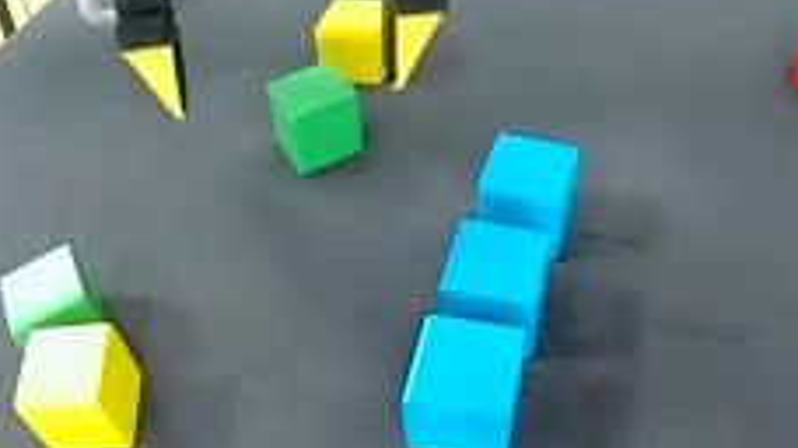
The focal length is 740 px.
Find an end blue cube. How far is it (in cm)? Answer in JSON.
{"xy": [460, 397], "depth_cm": 19.6}
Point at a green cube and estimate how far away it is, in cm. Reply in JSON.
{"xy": [313, 106], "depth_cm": 27.9}
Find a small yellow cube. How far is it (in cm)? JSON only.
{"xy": [351, 29], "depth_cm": 32.0}
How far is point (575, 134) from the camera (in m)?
0.318
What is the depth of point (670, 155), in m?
0.311
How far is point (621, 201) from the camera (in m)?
0.291
